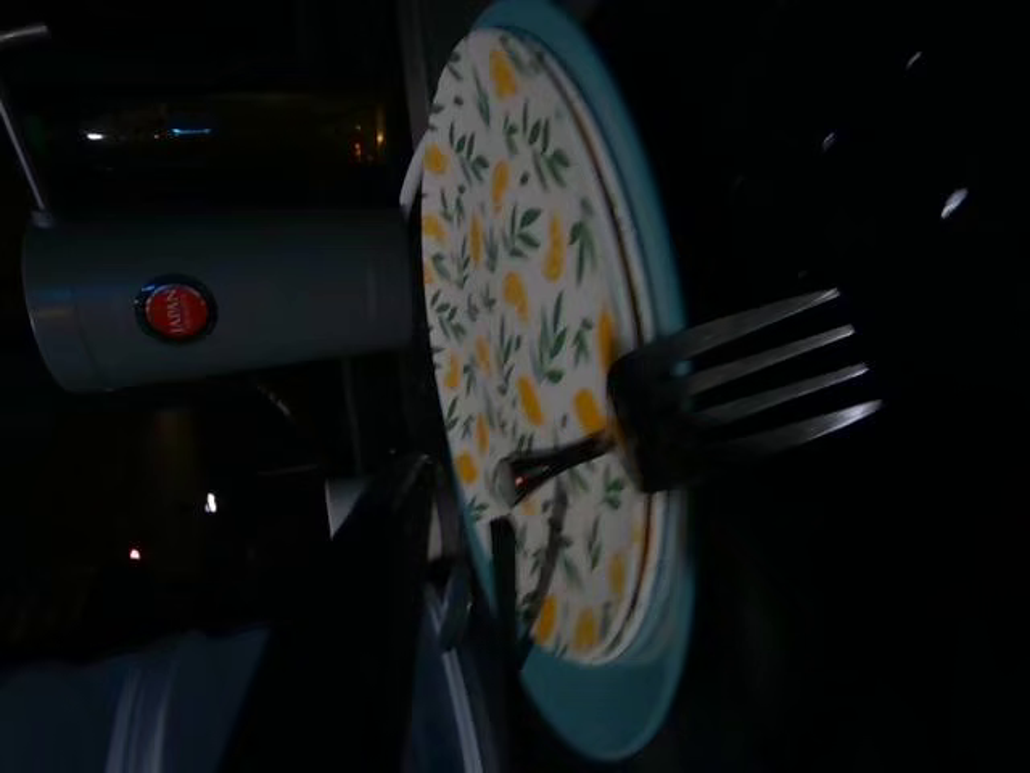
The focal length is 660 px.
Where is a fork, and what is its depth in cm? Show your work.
Pixel: (667, 446)
Endpoints: (653, 342), (698, 476)
Size in pixels = √((698 − 653)² + (476 − 342)²) = 141 px
True size ≈ 2.4 cm
Depth = focal length × true size ÷ size in pixels = 660 × 2.4 ÷ 141 = 11.2 cm
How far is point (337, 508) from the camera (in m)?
0.49
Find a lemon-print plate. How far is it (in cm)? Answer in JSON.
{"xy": [531, 298], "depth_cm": 20.3}
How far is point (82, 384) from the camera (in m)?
0.43
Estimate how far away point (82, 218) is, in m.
0.41
